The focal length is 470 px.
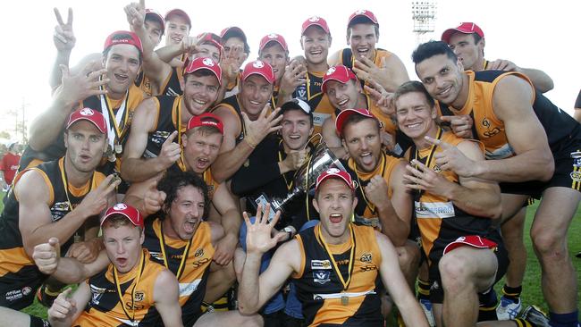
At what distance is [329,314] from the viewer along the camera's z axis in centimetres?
438

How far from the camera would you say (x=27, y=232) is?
4.61 metres

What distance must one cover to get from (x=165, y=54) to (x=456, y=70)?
12.6ft

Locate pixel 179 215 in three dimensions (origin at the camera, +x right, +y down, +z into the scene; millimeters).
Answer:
(-1156, 543, 4930)

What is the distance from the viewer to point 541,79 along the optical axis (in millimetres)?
6426

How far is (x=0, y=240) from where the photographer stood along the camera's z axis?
495 cm

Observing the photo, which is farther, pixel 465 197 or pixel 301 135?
pixel 301 135

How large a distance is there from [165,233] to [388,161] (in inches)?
101

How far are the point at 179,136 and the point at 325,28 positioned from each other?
9.62 ft

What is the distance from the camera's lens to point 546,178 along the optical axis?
4863 mm

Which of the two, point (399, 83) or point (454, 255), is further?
point (399, 83)

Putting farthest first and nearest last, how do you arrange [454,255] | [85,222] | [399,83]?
[399,83], [85,222], [454,255]

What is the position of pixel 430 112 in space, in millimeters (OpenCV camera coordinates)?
(1485, -546, 5039)

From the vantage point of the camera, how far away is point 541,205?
518 cm

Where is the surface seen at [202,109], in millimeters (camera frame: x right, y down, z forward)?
(-1090, -670, 5879)

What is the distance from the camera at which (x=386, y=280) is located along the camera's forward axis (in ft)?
14.6

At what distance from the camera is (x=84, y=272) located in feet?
15.1

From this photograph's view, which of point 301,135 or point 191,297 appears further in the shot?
point 301,135

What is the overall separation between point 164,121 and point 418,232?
3373mm

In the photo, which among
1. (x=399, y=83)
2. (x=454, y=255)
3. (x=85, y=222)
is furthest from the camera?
(x=399, y=83)

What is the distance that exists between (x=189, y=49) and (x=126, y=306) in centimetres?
343

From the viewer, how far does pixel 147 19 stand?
718 centimetres

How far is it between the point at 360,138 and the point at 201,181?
1833mm
